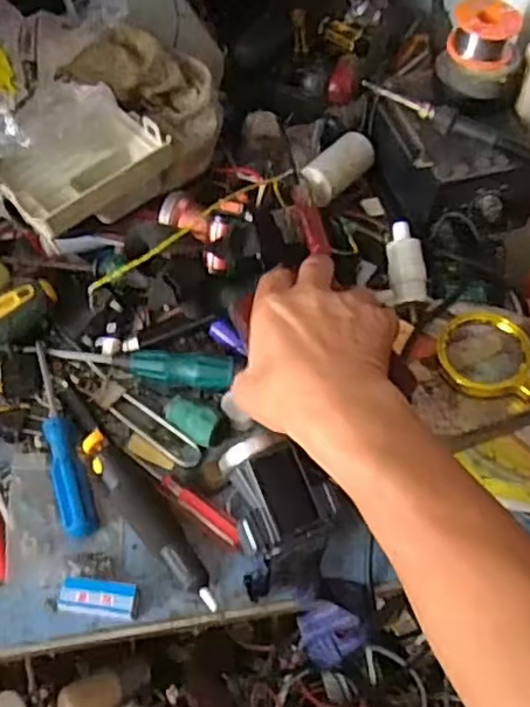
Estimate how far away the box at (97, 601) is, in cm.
47.8
